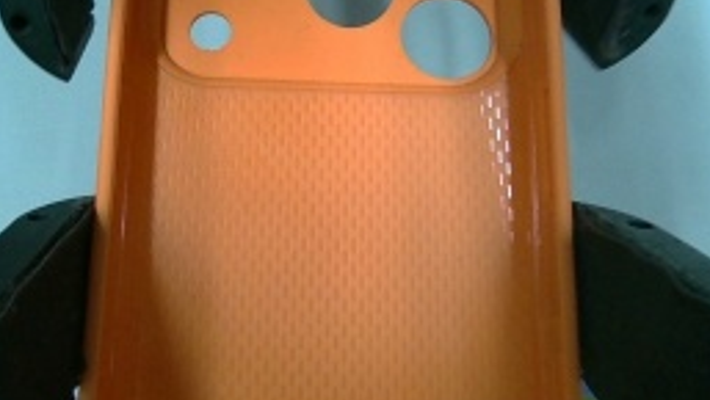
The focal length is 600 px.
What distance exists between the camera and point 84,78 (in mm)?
174

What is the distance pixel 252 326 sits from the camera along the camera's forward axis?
3.32 inches

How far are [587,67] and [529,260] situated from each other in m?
0.12

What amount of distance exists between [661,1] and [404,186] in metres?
0.06

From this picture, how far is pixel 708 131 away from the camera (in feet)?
0.64

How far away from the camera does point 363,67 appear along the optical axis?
0.09 meters

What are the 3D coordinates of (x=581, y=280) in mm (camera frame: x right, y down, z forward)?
(30, 11, 87)

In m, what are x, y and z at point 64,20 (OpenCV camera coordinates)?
(-0.052, -0.032, 0.100)

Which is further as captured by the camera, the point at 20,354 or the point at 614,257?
the point at 614,257

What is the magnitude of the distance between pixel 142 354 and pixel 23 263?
0.02 m

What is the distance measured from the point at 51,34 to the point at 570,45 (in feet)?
0.51

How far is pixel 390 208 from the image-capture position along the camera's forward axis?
91mm

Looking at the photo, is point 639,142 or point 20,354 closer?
point 20,354

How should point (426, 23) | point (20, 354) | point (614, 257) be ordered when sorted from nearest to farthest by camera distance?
point (20, 354)
point (614, 257)
point (426, 23)

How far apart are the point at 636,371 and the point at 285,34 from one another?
2.60 inches

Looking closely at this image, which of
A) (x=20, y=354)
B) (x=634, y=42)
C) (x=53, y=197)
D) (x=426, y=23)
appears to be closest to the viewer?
(x=20, y=354)

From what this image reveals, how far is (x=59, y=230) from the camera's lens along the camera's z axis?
0.235 feet

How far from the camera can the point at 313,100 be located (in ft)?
0.30

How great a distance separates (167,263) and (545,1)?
7.0cm

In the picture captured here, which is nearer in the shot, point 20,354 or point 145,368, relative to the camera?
point 20,354

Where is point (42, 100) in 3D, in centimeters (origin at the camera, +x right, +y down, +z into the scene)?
(-9.5, -3.0, 17.1)

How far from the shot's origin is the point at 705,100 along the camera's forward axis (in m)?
0.20

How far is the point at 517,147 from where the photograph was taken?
95 mm
